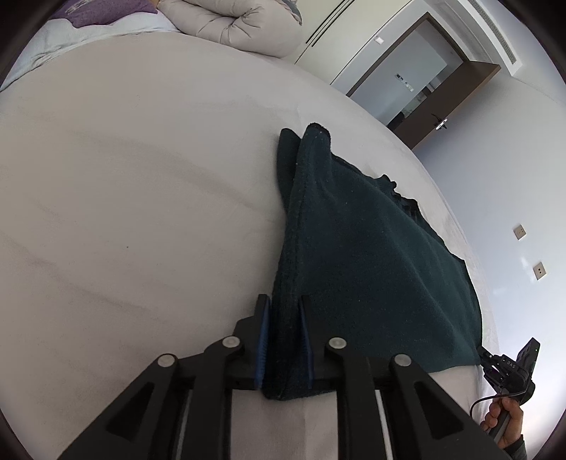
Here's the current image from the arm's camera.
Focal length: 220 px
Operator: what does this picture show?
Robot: it shows a dark piece of clothing spread out on a pale surface in a room, with black grippers near its edges.
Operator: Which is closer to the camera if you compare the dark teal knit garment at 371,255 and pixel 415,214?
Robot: The dark teal knit garment at 371,255
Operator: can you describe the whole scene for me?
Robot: a dark garment is lying partly folded on a pale bed or similar flat surface, with black gripper fingers in the foreground and another gripper with a hand near it on the right. behind it there's some puffy light bedding, a pale wall with sockets or switches, and an open brown door.
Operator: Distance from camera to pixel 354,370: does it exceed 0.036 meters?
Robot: Yep
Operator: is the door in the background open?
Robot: yes, it's open.
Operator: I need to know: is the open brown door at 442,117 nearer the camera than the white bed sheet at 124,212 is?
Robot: Nope
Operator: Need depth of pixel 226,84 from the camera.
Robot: 0.265 meters
